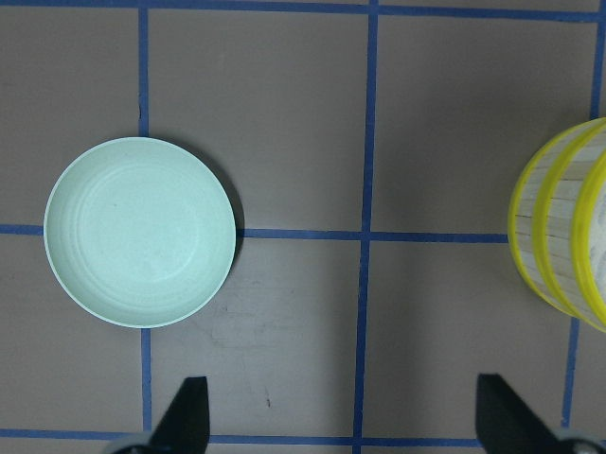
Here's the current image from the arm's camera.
Question: Estimate how far from the lens the spot at (560, 264) is. Use inches.
Answer: 15.5 inches

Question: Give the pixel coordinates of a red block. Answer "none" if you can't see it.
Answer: none

Question: Let me know the depth of the empty pale green plate at (141, 232). Use inches. Answer "none" if you can't see it.
Answer: 19.0 inches

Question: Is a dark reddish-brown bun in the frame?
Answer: no

